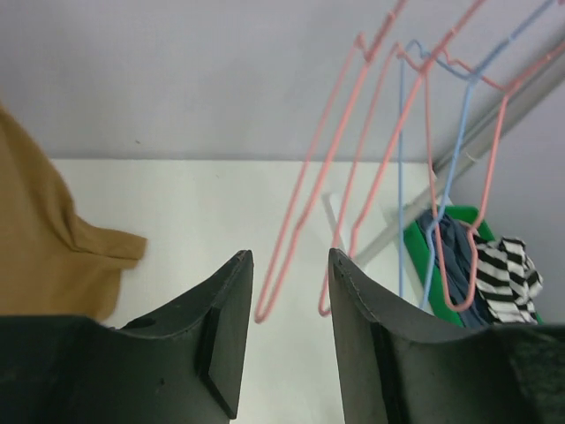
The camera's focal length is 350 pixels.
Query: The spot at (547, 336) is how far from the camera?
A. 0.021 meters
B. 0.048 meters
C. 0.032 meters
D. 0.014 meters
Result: C
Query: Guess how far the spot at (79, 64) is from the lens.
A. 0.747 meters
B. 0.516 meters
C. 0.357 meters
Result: B
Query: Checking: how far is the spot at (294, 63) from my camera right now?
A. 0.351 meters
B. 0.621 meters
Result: B
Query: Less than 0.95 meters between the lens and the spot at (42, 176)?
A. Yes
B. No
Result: A
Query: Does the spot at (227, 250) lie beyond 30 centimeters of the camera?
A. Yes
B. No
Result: A
